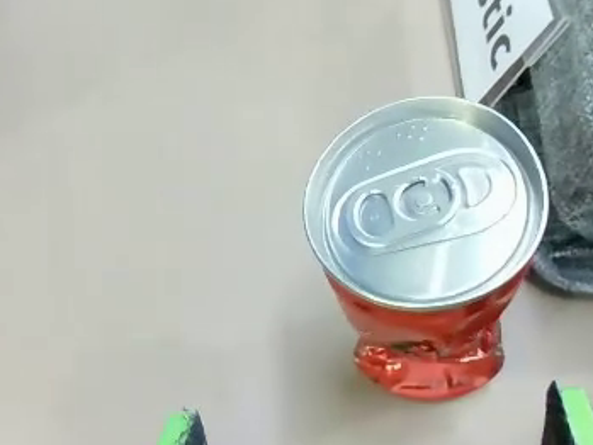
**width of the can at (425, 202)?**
Close to 4.8 centimeters.

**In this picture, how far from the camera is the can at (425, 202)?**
Approximately 12.5 centimeters.

